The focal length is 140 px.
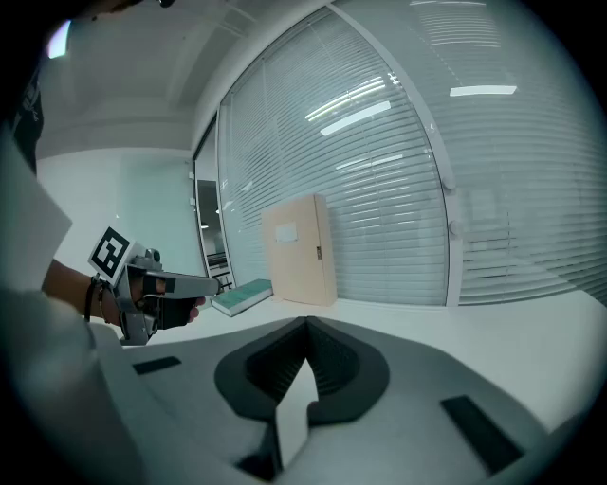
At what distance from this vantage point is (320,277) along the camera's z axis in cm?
38.9

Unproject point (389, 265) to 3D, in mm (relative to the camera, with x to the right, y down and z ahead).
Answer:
(228, 63, 352)

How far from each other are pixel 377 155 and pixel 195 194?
1945 millimetres

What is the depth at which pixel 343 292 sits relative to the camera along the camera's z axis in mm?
446

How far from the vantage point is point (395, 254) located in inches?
13.36

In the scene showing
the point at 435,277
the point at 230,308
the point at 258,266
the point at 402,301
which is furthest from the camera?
the point at 258,266

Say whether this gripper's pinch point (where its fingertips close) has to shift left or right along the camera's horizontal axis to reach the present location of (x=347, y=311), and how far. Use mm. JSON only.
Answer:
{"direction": "right", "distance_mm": 125}

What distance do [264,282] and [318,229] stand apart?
1.254 ft

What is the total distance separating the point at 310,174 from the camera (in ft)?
1.52

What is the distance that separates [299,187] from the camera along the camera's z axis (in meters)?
0.50

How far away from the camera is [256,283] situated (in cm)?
60.8

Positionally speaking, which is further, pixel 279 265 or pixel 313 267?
pixel 279 265

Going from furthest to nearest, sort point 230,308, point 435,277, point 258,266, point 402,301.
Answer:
1. point 258,266
2. point 230,308
3. point 402,301
4. point 435,277

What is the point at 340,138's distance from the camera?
14.93 inches

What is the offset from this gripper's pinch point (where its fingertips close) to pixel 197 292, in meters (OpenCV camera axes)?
(-0.129, 0.010, 0.045)

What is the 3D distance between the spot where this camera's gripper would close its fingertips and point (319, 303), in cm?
33.2

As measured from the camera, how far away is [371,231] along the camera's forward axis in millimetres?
372

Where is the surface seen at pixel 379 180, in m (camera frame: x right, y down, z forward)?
(0.197, -0.164, 0.336)

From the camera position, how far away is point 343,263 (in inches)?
17.08

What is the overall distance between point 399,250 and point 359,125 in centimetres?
37.2

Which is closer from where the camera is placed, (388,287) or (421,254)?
(421,254)

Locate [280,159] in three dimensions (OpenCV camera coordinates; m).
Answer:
(-0.101, -0.341, 0.537)

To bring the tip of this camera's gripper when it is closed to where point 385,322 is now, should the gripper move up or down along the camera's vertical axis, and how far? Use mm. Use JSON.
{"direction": "down", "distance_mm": 137}

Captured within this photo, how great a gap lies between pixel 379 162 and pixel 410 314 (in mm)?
397

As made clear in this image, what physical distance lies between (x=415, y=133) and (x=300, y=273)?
500 mm

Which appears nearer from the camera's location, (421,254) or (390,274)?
(421,254)

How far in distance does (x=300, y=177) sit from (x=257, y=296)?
0.45m
